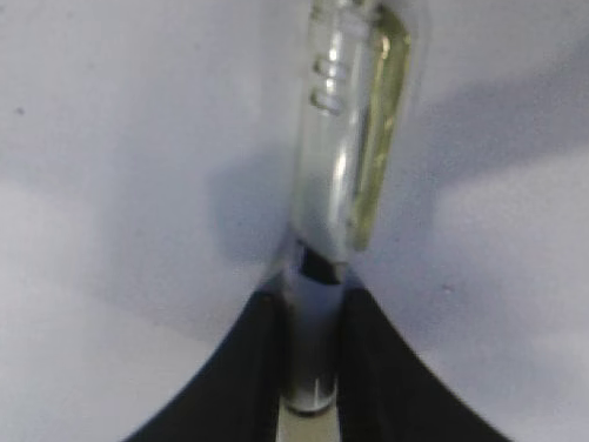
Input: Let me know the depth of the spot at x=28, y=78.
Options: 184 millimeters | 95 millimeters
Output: 95 millimeters
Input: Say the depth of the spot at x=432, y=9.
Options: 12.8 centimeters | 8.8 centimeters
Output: 8.8 centimeters
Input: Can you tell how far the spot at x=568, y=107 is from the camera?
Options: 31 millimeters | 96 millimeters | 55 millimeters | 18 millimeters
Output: 96 millimeters
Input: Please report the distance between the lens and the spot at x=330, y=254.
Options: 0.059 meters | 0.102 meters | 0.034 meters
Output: 0.102 meters
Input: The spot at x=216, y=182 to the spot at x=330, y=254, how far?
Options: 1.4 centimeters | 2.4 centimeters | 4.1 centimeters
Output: 2.4 centimeters
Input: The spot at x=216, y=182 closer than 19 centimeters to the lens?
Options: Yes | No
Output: Yes
